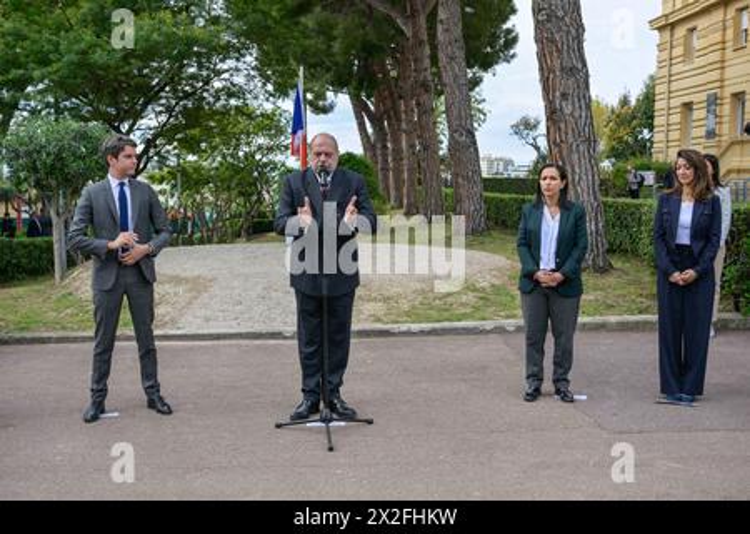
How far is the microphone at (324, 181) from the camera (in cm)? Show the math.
Edge pixels: (326, 169), (322, 194)
Actual size across the view ≈ 17.1 cm
Apparent size = √((326 - 322)² + (194 - 169)²) = 25 px
Focal length ≈ 930 px
Depth = focal length · actual size / apparent size = 930 · 17.1 / 25 = 636.1 cm
